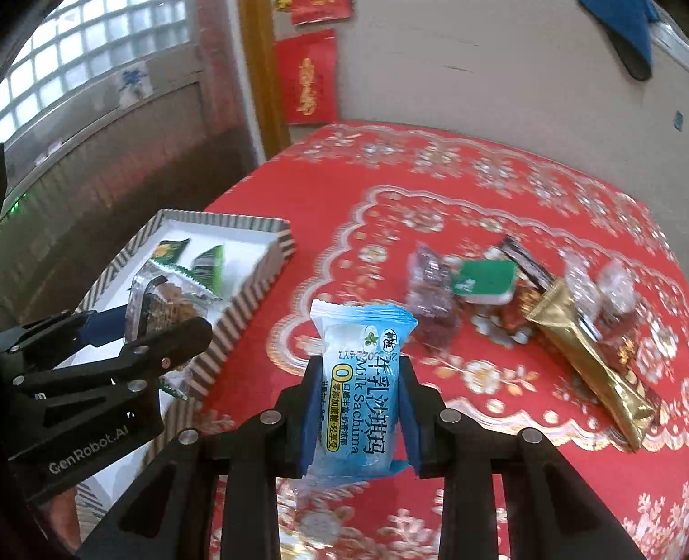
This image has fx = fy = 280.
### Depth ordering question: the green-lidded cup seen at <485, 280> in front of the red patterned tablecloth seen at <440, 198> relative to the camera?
Yes.

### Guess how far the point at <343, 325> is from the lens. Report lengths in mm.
Roughly 119 mm from the viewpoint.

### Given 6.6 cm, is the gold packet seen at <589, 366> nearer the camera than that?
No.

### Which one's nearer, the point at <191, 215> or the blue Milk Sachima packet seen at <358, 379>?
The blue Milk Sachima packet seen at <358, 379> is in front.

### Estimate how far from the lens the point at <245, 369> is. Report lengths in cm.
20.4 cm, roughly.

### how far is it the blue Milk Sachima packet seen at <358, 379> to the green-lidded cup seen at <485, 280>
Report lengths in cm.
Best guess: 15.0 cm.

